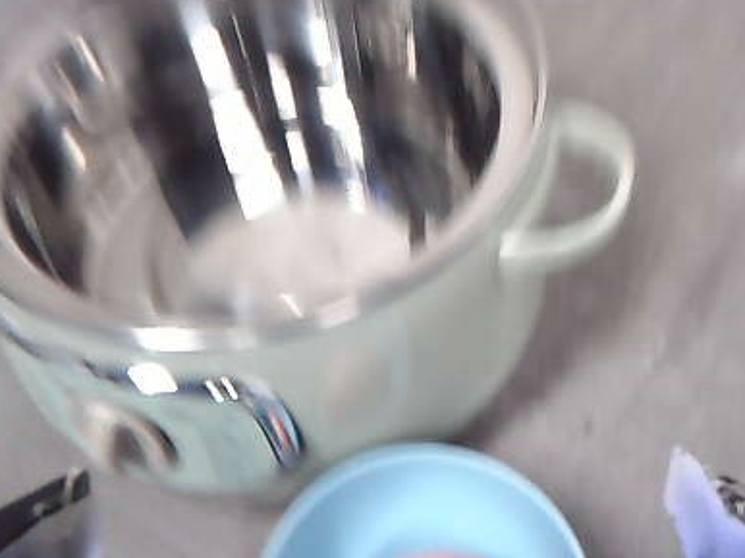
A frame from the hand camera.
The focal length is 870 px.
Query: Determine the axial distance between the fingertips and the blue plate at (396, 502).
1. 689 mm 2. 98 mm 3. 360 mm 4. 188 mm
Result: 4.
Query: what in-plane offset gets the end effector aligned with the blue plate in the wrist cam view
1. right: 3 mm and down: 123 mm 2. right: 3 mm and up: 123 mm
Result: 1.
